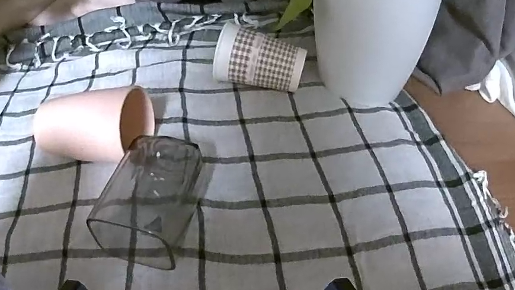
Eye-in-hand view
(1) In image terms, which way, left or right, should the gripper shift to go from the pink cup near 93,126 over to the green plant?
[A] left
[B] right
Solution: B
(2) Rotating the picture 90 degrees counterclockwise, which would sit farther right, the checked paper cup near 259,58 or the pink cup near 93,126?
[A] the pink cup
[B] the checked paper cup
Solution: A
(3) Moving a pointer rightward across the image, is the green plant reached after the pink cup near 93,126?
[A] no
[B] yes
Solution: B
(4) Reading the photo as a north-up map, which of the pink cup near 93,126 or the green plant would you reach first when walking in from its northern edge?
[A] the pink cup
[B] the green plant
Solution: B
